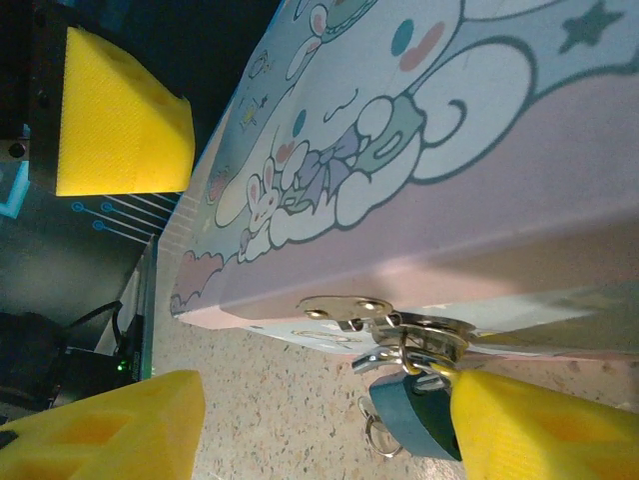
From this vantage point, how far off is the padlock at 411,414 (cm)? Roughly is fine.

Approximately 9 cm.

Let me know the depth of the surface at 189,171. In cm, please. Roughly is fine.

Approximately 12 cm.

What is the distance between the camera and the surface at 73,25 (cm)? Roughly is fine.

Approximately 12 cm.

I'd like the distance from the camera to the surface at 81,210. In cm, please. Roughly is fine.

Approximately 64 cm.

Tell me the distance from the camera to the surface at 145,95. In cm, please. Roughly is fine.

Approximately 12 cm.

